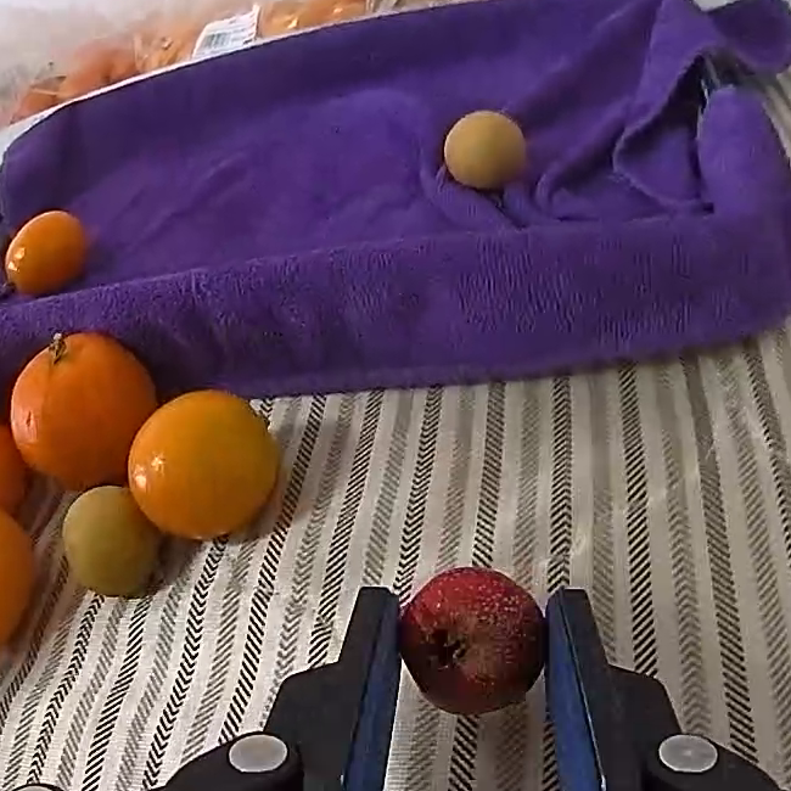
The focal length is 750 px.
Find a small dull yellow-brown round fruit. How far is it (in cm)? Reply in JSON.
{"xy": [488, 144], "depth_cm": 22.2}
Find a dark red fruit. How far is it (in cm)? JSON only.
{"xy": [473, 627], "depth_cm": 10.9}
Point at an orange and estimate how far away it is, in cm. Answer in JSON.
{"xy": [203, 463], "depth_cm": 15.2}
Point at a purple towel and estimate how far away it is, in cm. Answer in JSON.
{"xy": [319, 166], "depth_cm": 28.0}
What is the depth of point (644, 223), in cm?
15.5
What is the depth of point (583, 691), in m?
0.091
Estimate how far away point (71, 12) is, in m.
0.450
